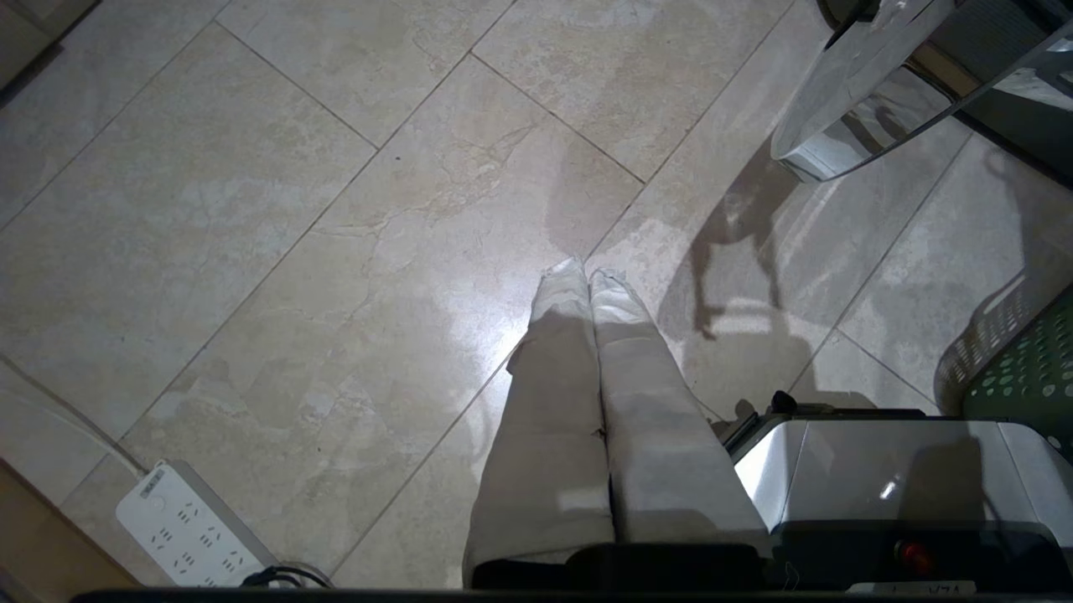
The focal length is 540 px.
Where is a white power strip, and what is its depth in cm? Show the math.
Position in the image: (180, 528)
Edge pixels: (159, 567), (225, 505)
Span in the image = sqrt((225 - 159)**2 + (567 - 505)**2) = 91 px
True span ~ 11.5 cm
Distance from the camera = focal length * true span / span in the image = 540 * 11.5 / 91 = 68.2 cm
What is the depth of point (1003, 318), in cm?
75.5
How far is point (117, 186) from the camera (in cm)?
81.8
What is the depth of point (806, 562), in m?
0.490
